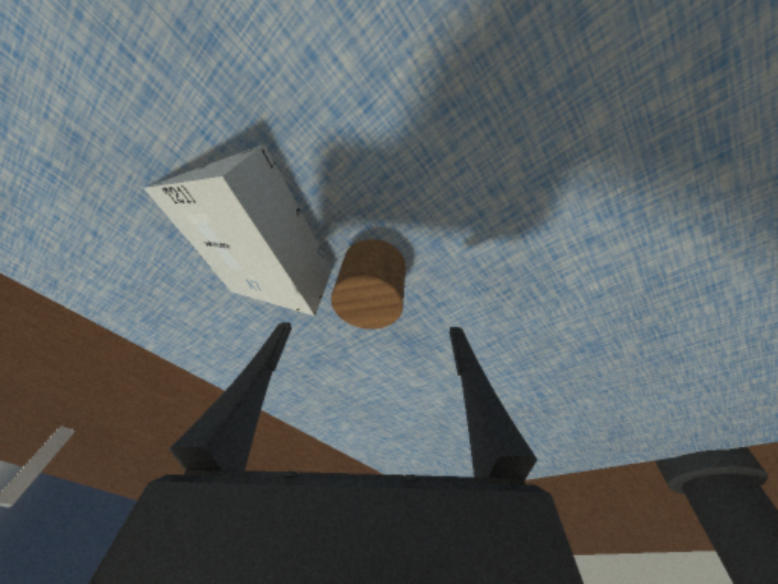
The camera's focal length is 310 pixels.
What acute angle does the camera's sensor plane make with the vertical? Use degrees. 48 deg.
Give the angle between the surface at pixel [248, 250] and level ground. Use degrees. 28 deg.
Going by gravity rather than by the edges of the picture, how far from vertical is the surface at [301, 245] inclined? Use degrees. 0 deg.
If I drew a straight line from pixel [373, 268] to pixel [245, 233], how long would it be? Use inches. 2.7 inches.
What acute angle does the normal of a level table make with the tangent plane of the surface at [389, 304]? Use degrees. 90 deg.
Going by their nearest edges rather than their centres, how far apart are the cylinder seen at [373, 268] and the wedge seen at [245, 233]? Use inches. 0.4 inches.
